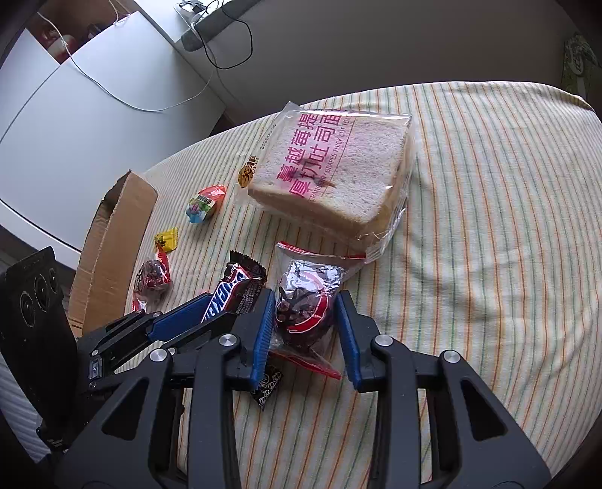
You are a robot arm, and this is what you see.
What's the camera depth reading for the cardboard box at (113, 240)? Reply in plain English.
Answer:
About 0.228 metres.
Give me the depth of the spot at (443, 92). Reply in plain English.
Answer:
0.156 metres or so.
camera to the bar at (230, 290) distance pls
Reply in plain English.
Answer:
0.144 metres, roughly.
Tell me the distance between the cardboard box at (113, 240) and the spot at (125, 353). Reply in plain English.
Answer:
Straight line: 0.184 metres.
